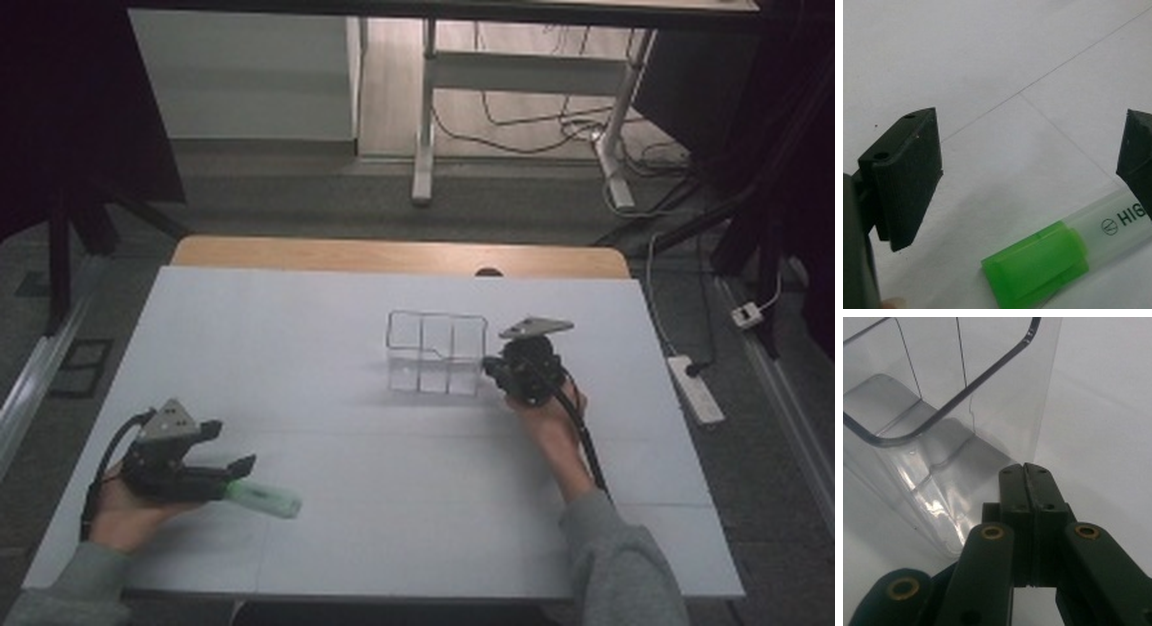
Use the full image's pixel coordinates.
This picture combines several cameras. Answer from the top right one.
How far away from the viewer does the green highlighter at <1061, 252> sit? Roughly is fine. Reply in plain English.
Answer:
The green highlighter at <1061, 252> lies at roughly 12 centimeters from the camera.
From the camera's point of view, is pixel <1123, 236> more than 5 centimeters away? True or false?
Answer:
true
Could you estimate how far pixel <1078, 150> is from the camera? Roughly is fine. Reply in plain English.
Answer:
Seen from the camera, pixel <1078, 150> lies at a depth of 16 centimeters.
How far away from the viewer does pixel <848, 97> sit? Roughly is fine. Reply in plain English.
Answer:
The z-distance from the camera to pixel <848, 97> is 17 centimeters.
